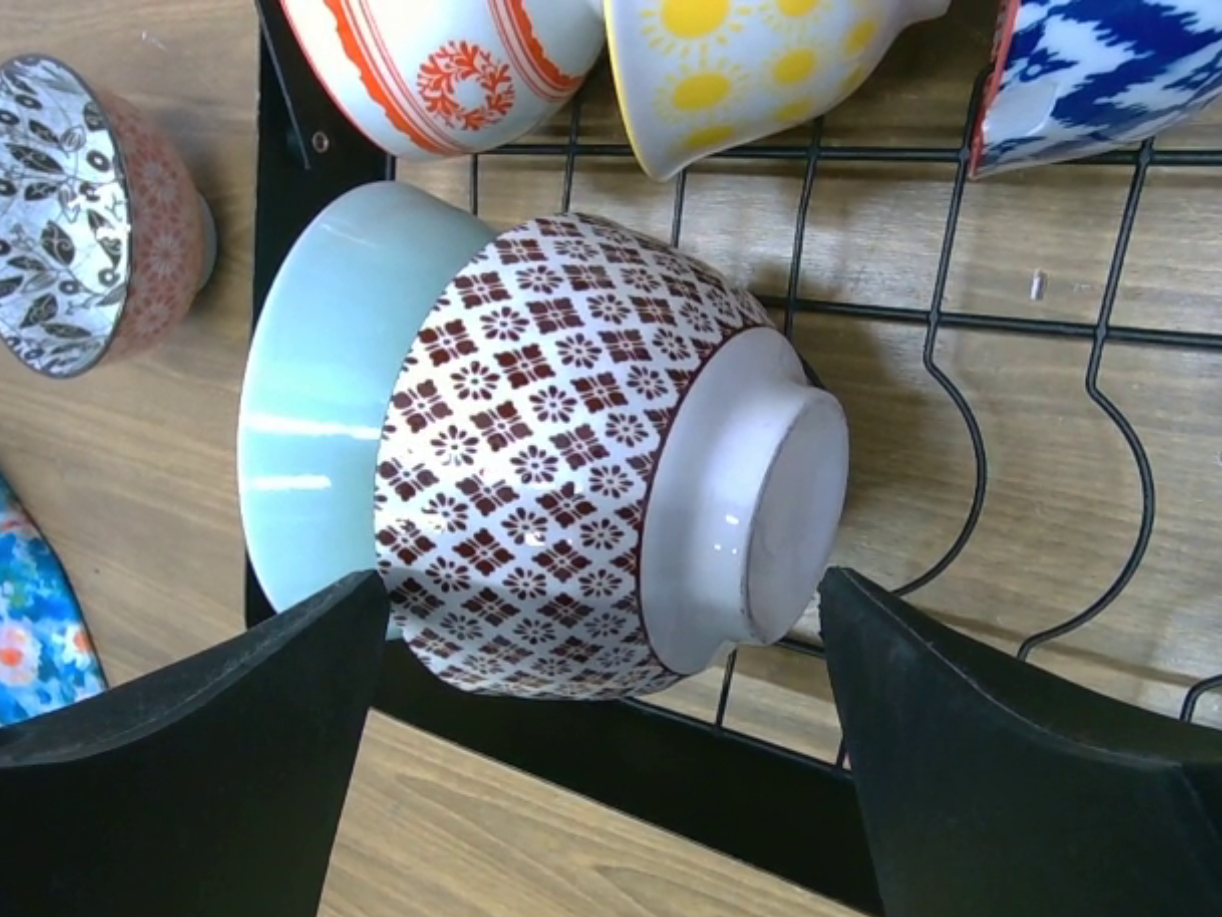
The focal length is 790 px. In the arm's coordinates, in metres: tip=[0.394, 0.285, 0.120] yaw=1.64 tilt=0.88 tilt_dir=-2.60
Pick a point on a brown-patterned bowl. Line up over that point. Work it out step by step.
Brown-patterned bowl: pixel (615, 460)
Where the gripper would land: (599, 590)
Gap right in the picture ≈ 0.012 m
Gap up in the picture ≈ 0.026 m
Picture right, in the arm's axes = (cos(yaw), sin(yaw)) = (cos(1.64), sin(1.64)) = (-0.069, 0.998)
Picture up, in the arm's axes = (-sin(yaw), cos(yaw)) = (-0.998, -0.069)
Move = gap right × picture right + gap up × picture up = 0.012 × (-0.069, 0.998) + 0.026 × (-0.998, -0.069) = (-0.027, 0.010) m
New position = tip + move = (0.394, 0.285) + (-0.027, 0.010) = (0.367, 0.295) m
Distance to move = √((-0.027)² + 0.010²) = 0.029 m
Lined up before the move (within 0.02 m)? 0.029 ≥ 0.02, so no
